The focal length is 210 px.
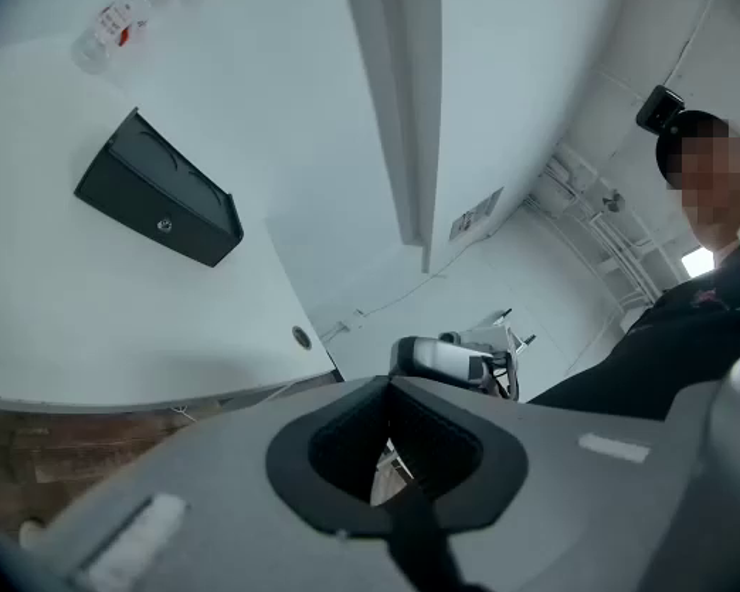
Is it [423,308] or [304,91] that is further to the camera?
[423,308]

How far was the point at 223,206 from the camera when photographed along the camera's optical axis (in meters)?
0.329

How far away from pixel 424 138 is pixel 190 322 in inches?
35.02

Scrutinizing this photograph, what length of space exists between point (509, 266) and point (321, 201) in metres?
1.873

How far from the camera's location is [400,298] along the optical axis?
6.690 ft

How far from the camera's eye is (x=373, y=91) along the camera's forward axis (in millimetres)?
496

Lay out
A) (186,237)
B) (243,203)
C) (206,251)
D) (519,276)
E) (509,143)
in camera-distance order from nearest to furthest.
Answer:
(186,237), (206,251), (243,203), (509,143), (519,276)

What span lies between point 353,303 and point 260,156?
1.454m

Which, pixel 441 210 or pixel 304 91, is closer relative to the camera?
pixel 304 91

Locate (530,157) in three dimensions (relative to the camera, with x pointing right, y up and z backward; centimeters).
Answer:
(110.3, 93.8, -106.1)

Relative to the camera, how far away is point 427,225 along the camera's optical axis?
124.2 centimetres

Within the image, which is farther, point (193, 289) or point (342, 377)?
point (342, 377)

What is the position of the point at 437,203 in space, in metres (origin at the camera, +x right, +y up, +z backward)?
(0.336, 0.464, -0.976)

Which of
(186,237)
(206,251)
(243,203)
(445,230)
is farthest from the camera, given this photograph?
(445,230)

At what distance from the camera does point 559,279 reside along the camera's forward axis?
1669 millimetres

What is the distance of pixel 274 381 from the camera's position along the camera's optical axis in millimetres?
322

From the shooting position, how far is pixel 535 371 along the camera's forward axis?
1625 mm

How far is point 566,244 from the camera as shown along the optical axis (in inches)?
65.94

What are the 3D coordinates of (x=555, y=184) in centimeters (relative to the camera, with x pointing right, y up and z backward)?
(163.5, 96.2, -135.2)

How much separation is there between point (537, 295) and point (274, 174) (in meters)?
2.268

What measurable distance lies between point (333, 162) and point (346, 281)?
93.3 centimetres

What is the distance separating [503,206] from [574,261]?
1.046m

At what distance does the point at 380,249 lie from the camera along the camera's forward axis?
1.428 metres
